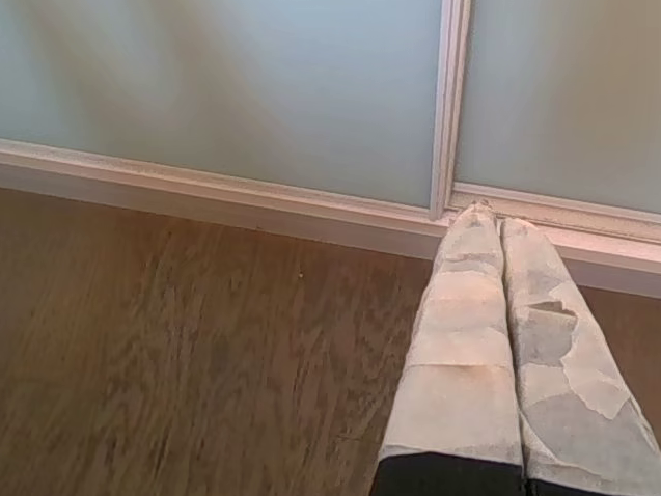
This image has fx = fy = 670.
| pixel (397, 282) to pixel (575, 14) depth separation | 13.7 in |
| pixel (192, 207) to pixel (368, 145) depth separation | 6.9 in |
| camera depth of pixel (31, 410) | 30.2 in |
| pixel (296, 250) depth estimate | 32.6 in |
